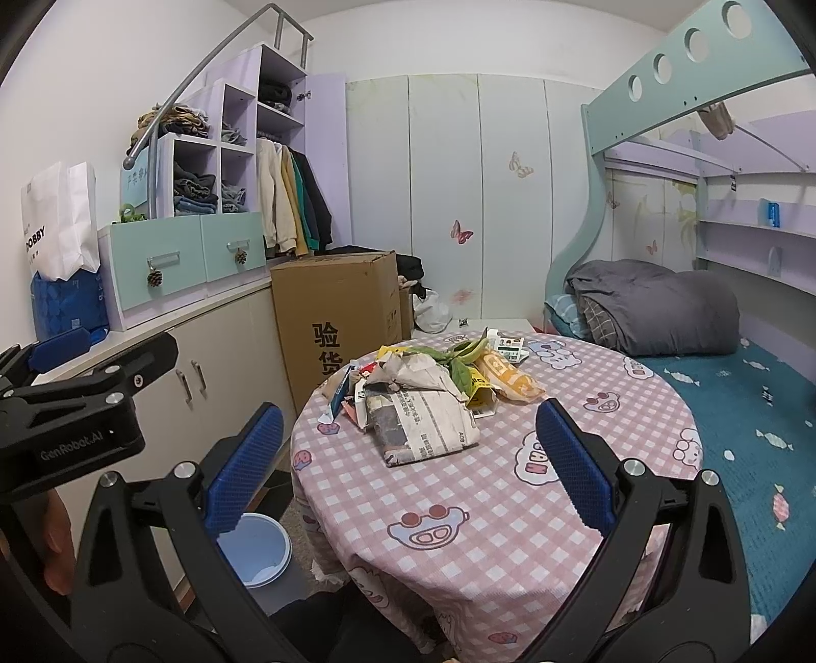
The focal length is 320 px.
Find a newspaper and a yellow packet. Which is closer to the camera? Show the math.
Newspaper: pixel (417, 424), depth ≈ 32.4 cm
Yellow packet: pixel (514, 383), depth ≈ 39.3 cm
Depths: 32.4 < 39.3
Closer to the camera: newspaper
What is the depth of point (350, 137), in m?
1.585
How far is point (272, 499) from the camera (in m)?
0.982
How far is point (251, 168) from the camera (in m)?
1.144
